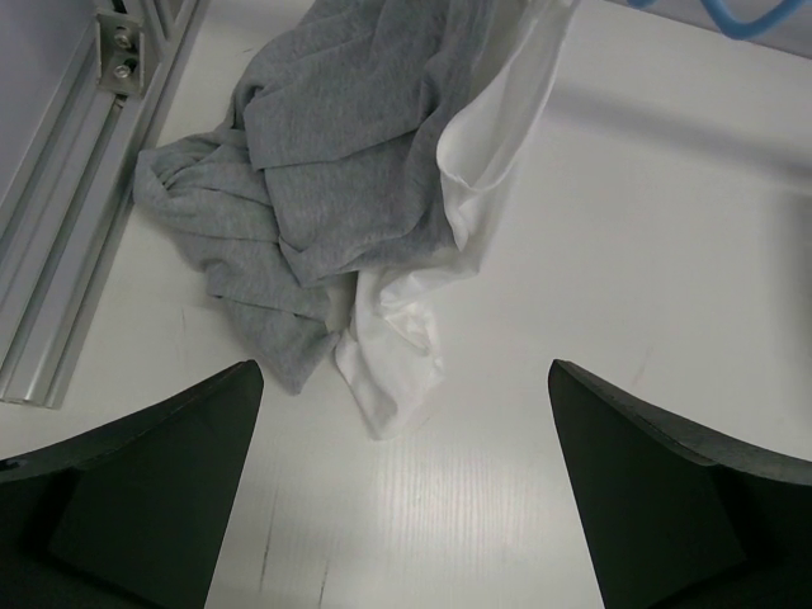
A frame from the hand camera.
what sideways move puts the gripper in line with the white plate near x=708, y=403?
no white plate visible
If I'm looking through this camera, how far away is the crumpled grey garment near x=317, y=178?
about 340 mm
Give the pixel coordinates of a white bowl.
not visible
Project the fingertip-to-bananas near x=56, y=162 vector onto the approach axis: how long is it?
no bananas in view
